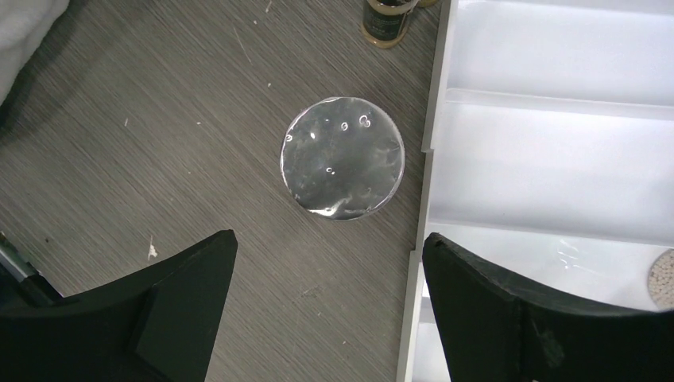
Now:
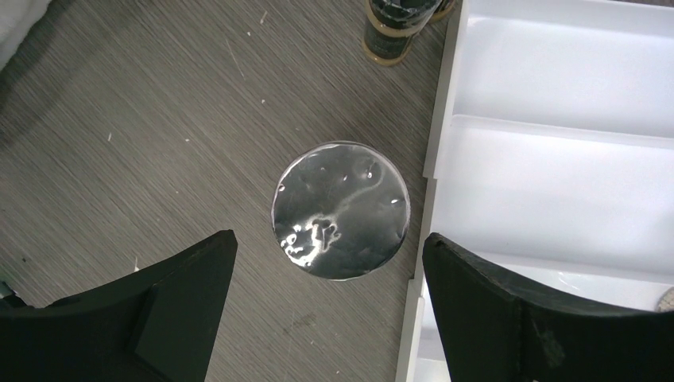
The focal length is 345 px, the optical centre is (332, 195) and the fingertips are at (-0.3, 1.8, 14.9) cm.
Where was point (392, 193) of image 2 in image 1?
[388, 140]
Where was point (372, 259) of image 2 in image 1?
[371, 199]
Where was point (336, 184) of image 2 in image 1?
[337, 132]
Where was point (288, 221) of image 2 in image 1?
[295, 167]
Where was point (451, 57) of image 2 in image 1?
[444, 35]
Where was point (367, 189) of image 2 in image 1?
[365, 135]
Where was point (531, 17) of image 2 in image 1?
out of view
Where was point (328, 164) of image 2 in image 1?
[330, 114]
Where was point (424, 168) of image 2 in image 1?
[422, 143]
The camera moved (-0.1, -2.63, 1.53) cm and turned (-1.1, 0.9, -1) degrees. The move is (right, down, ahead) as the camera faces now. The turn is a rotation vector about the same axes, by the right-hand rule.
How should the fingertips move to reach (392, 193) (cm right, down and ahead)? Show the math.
Match in image 1: (388, 140)
Lens distortion: small
Corrected for the turn = (388, 140) rotated by (1.1, -0.9, 1) degrees = (384, 134)
Shift in y = 134 - 193 = -59 px
Pixels from centre = 134 - 195 = -61 px
Depth = (focal length × move down - pixels from centre × move ahead) / shift = (345 × (-2.63) - (-61) × 1.53) / (-59) = (-907.35 - (-93.33)) / (-59) = -814.02 / (-59) = 13.8 cm
Right of the camera = (x - centre x) × depth / focal length = (392 - 332) × 13.8 / 345 = 2.4 cm
Down from the camera = (y - centre y) × depth / focal length = (193 - 195) × 13.8 / 345 = -0.1 cm
From the fingertips = (right, down, depth) - fingertips = (2.4, -0.1, 13.8) - (-0.3, 1.8, 14.9) = (2.7, -1.9, -1.1) cm
Between the fingers? no
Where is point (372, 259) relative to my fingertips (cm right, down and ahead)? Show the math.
Match in image 1: (371, 199)
Lens distortion: small
Corrected for the turn = (371, 199) rotated by (1.1, -0.9, 1) degrees = (366, 193)
Shift in y = 193 - 259 = -66 px
Pixels from centre = 193 - 195 = -2 px
Depth = (focal length × move down - pixels from centre × move ahead) / shift = (345 × (-2.63) - (-2) × 1.53) / (-66) = (-907.35 - (-3.06)) / (-66) = -904.29 / (-66) = 13.7 cm
Right of the camera = (x - centre x) × depth / focal length = (372 - 332) × 13.7 / 345 = 1.6 cm
Down from the camera = (y - centre y) × depth / focal length = (259 - 195) × 13.7 / 345 = 2.5 cm
From the fingertips = (right, down, depth) - fingertips = (1.6, 2.5, 13.7) - (-0.3, 1.8, 14.9) = (1.9, 0.7, -1.2) cm
Between the fingers? yes
